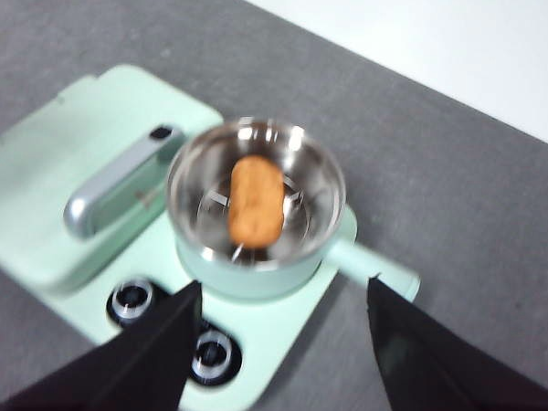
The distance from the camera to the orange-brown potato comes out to 35.8 cm.
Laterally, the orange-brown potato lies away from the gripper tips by 2.4 cm left.
